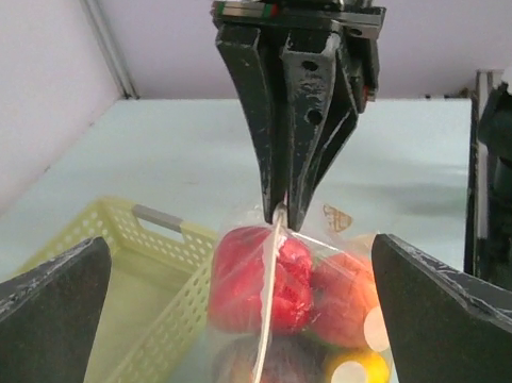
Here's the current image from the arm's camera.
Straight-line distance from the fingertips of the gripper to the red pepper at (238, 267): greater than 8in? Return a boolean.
false

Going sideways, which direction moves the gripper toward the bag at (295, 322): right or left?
right

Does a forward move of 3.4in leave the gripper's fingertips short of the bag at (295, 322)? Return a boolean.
false

